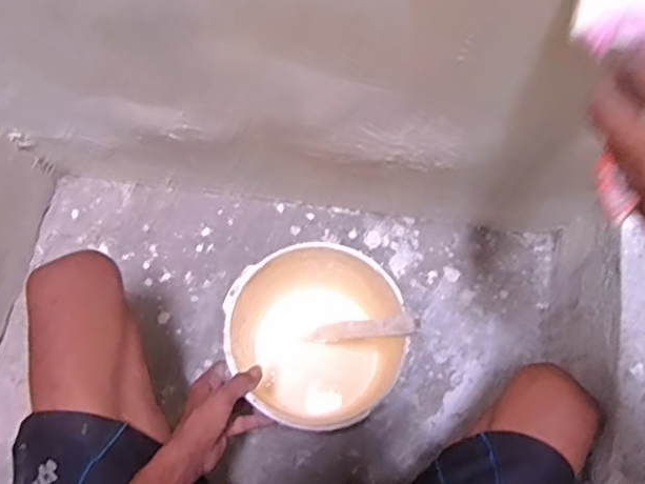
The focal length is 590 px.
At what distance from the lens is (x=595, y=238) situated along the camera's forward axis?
2.392 feet

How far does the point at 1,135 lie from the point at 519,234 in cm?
73.2

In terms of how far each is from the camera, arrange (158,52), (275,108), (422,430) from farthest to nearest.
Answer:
(422,430)
(275,108)
(158,52)

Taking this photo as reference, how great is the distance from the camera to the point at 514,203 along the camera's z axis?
82.8 cm

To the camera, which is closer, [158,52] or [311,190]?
[158,52]

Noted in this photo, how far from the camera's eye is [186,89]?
63.6 cm

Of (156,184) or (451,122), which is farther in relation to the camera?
(156,184)

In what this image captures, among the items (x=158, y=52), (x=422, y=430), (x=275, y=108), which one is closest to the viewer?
(x=158, y=52)

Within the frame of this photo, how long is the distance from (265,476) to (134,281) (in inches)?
13.40

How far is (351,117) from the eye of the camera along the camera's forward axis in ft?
2.066

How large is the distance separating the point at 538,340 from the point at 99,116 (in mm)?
666

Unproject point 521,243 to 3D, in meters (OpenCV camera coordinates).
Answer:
(0.300, 0.002, 0.891)

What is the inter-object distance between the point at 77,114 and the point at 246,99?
0.792 feet

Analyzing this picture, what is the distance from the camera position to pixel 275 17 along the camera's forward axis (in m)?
0.517

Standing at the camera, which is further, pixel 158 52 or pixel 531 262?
pixel 531 262

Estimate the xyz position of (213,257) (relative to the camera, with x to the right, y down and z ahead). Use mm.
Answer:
(-165, 23, 896)

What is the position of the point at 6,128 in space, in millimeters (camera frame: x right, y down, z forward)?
(-406, -145, 764)

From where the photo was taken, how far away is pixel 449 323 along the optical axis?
34.22 inches

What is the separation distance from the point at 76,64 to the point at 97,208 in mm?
333

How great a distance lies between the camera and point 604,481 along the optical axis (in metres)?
0.597

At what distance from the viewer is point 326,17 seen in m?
0.505

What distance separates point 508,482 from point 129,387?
389 mm

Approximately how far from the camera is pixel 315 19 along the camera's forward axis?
51.1 cm
